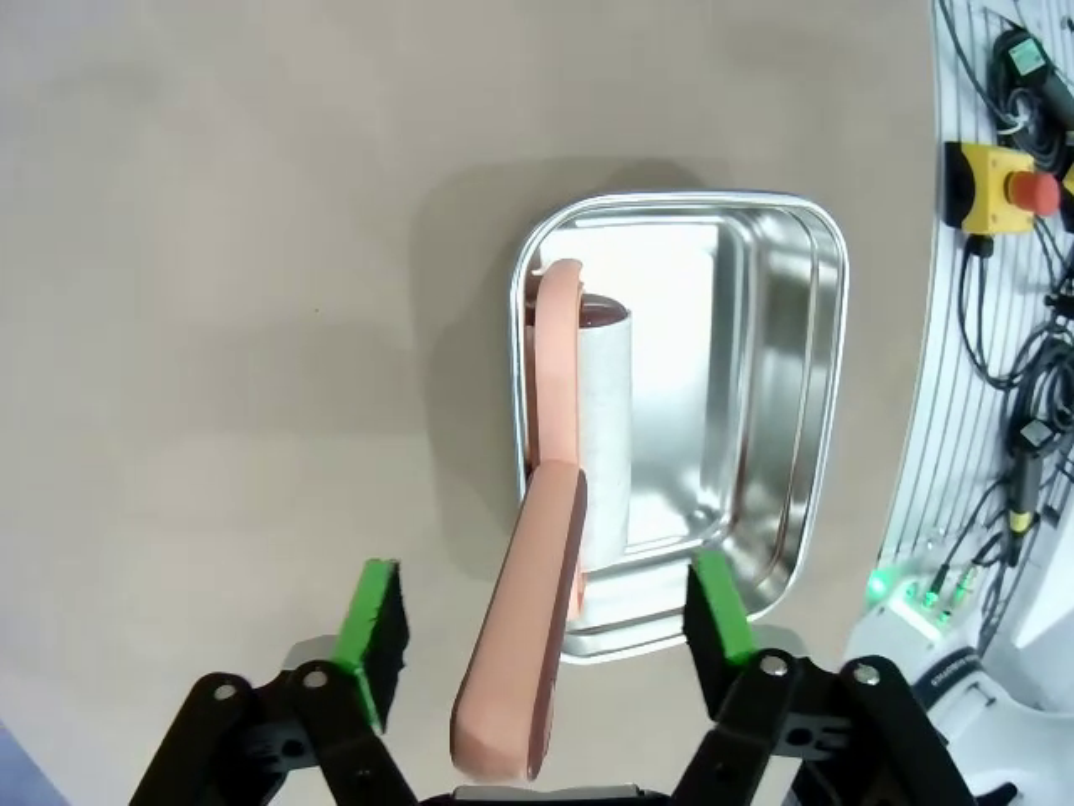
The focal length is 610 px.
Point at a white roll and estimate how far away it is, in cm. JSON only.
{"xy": [606, 407], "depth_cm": 21.0}
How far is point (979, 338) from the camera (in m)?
0.496
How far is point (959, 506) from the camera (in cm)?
58.8
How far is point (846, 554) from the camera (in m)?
0.343
